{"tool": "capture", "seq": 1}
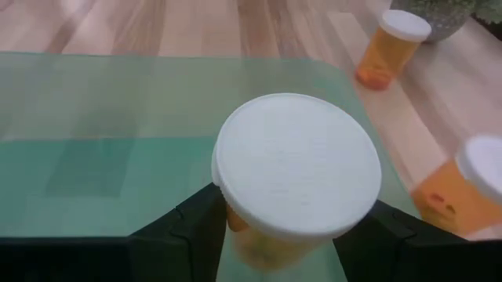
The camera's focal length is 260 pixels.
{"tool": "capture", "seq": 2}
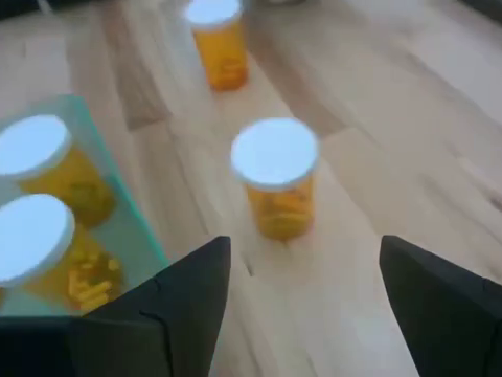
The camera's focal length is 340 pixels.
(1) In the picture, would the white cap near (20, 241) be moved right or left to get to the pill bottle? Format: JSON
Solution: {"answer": "right"}
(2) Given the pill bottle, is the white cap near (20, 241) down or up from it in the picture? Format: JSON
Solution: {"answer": "down"}
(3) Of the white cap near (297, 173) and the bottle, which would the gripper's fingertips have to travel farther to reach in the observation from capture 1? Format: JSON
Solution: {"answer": "bottle"}
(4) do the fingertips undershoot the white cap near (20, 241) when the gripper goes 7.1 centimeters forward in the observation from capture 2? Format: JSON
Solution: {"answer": false}
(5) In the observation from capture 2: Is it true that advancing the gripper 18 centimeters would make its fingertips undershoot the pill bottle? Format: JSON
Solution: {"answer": false}
